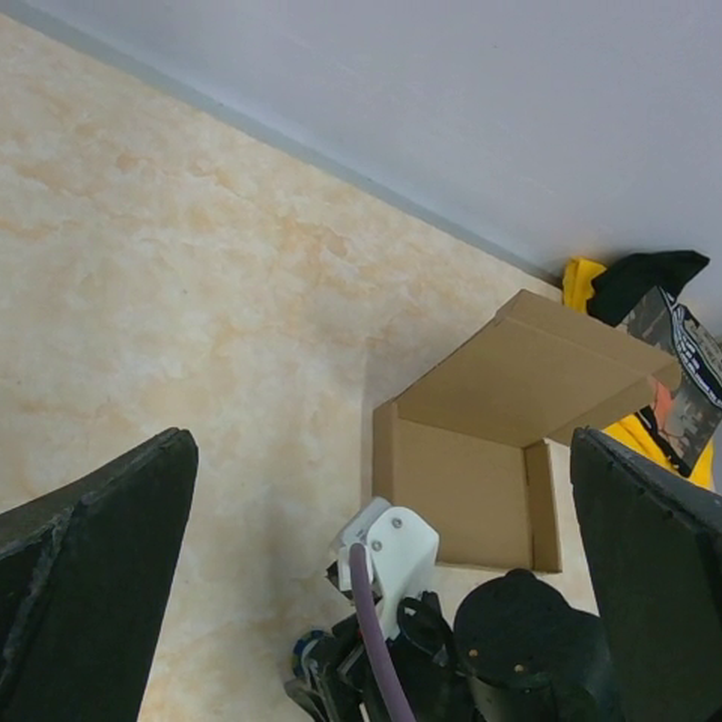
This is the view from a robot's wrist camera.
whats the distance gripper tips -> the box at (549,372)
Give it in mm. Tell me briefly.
Right now, the box at (549,372) is 434 mm from the gripper tips.
